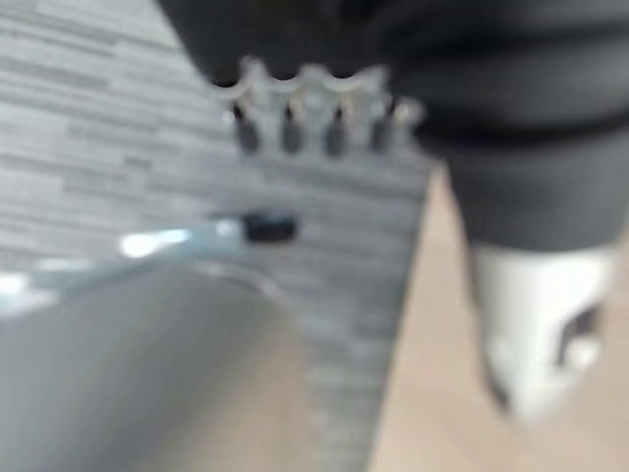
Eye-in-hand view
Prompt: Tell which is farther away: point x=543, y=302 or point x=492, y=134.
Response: Point x=543, y=302.

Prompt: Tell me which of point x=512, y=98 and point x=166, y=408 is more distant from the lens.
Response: Point x=166, y=408.

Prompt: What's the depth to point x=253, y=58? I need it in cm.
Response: 8.6 centimetres.

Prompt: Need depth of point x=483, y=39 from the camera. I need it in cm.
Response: 7.3 centimetres.

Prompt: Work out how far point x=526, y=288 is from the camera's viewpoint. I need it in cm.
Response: 13.8 centimetres.

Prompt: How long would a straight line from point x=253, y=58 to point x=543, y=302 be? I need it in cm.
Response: 15.4 centimetres.

